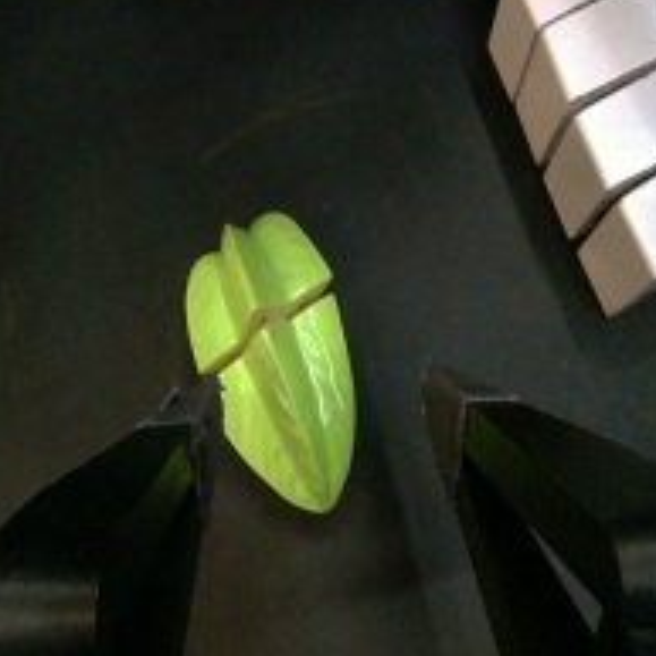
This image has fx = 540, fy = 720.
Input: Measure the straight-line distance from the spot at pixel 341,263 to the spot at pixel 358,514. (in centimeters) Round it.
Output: 7 cm.
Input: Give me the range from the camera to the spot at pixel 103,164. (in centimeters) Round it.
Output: 22 cm.
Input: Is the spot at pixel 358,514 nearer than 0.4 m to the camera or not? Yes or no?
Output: Yes.
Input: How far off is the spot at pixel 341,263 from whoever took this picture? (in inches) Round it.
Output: 8 in.
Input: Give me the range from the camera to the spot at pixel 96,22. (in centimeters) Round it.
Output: 24 cm.
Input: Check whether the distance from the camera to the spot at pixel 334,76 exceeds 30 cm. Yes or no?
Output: No.
